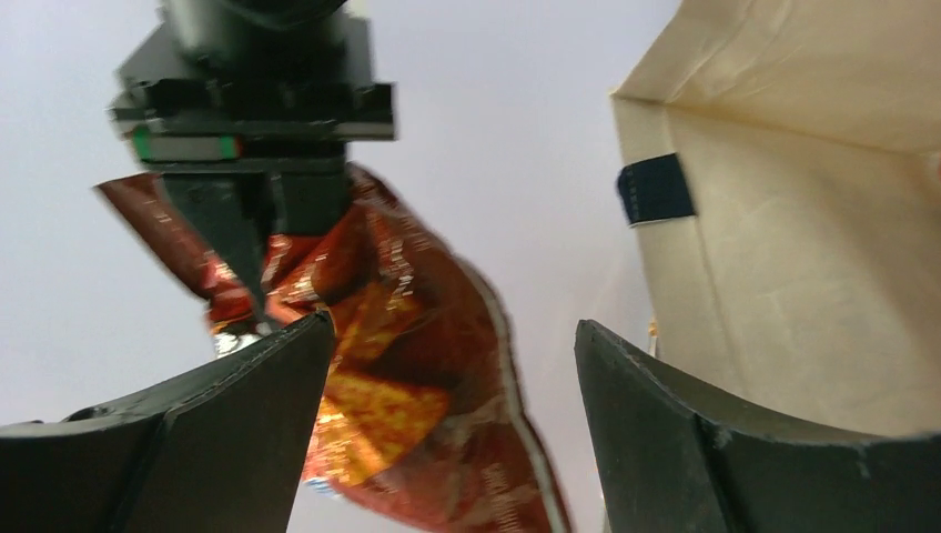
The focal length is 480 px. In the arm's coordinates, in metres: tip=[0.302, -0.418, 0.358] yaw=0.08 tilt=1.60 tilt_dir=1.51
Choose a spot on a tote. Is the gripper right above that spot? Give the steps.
Tote: at (777, 278)
Going straight down, the gripper lands at: (922, 405)
Gap right in the picture ≈ 0.004 m
Gap up in the picture ≈ 0.054 m
Picture right, in the arm's axes = (cos(yaw), sin(yaw)) = (cos(0.08), sin(0.08)) = (0.997, 0.080)
Picture up, in the arm's axes = (-sin(yaw), cos(yaw)) = (-0.080, 0.997)
Move = gap right · picture right + gap up · picture up = 0.004 · (0.997, 0.080) + 0.054 · (-0.080, 0.997) = (0.000, 0.054) m
Goal = tip + move = (0.302, -0.418) + (0.000, 0.054) = (0.302, -0.364) m
Length of the move = √(0.000² + 0.054²) = 0.054 m
Lined up (within 0.02 m)? 0.054 ≥ 0.02, so no
